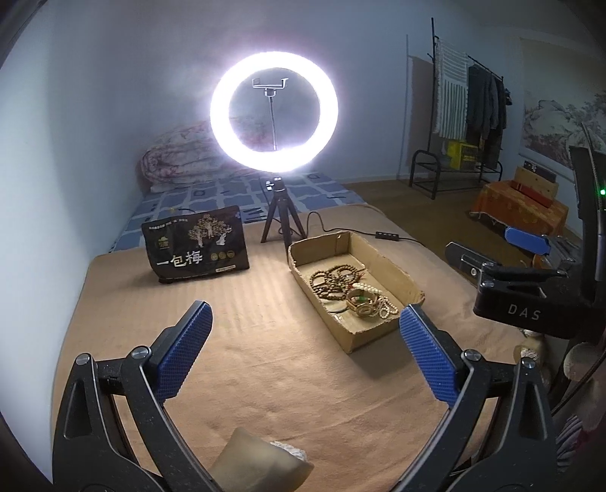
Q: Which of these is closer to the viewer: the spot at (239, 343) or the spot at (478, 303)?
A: the spot at (478, 303)
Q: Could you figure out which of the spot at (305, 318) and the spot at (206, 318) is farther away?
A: the spot at (305, 318)
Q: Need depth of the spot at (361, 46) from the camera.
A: 1417 millimetres
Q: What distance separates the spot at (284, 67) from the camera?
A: 364 millimetres
